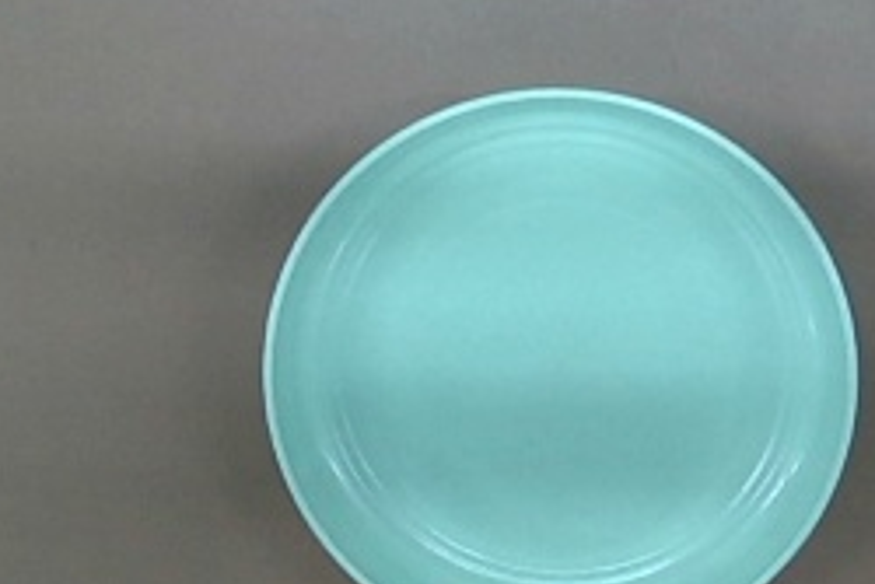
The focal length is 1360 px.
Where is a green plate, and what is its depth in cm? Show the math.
Pixel: (561, 368)
Edges: (356, 168), (766, 579)
Apparent size = √((766 - 356)² + (579 - 168)²) = 581 px
Physical size ≈ 19.9 cm
Distance from the camera = focal length · physical size / apparent size = 1360 · 19.9 / 581 = 46.6 cm
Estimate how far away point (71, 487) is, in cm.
49.7
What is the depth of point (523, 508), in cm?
48.3
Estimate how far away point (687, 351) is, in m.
0.473
